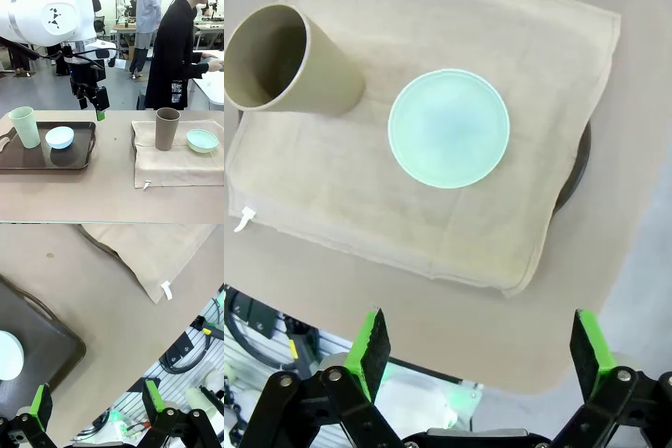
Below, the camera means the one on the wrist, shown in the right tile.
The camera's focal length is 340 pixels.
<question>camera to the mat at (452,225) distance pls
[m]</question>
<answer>0.371 m.</answer>
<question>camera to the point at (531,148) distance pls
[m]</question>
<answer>0.354 m.</answer>
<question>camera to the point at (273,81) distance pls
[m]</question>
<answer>0.284 m.</answer>
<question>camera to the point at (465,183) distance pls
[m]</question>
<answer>0.329 m.</answer>
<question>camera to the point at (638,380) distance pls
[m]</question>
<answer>0.088 m.</answer>
